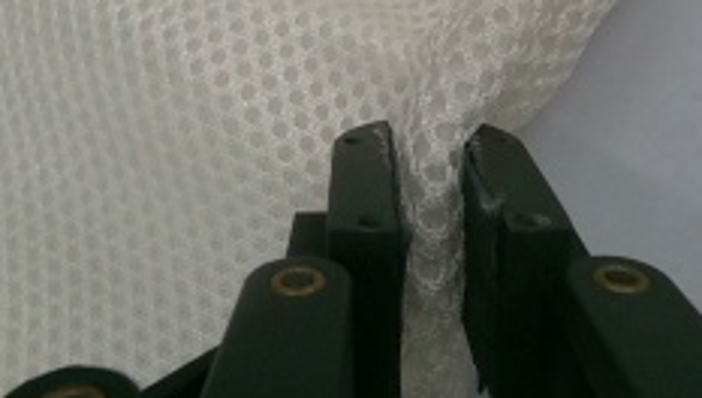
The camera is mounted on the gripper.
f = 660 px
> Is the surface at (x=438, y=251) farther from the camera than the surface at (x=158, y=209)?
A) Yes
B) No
B)
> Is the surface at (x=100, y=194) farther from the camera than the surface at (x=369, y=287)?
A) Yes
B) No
A)
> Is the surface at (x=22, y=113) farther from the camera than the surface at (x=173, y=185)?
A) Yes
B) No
A)
